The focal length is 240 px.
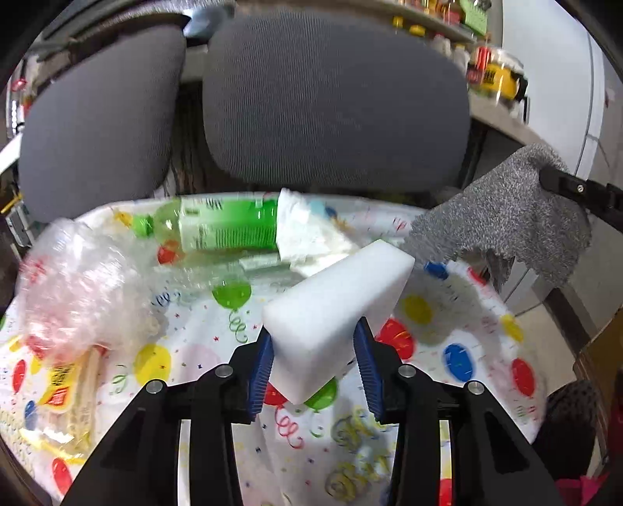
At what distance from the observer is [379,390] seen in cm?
6.9

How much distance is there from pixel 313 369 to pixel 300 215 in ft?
0.581

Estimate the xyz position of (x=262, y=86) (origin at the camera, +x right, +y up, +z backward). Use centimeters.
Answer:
(-6.1, 21.1, -22.2)

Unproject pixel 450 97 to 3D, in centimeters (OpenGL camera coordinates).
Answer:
(20.5, 25.1, -24.9)

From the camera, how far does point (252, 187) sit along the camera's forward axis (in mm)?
310

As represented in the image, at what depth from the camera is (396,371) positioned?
0.074m

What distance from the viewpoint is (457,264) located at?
0.315m

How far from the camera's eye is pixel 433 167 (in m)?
0.307

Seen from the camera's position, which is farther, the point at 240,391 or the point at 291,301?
the point at 291,301

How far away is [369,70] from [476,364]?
0.366m

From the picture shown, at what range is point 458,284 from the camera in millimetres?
280

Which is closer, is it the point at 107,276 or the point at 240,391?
the point at 240,391

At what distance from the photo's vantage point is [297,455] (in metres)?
0.125

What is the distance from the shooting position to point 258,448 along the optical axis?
124mm

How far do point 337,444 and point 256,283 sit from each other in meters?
0.176

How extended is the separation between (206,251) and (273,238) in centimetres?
8.0
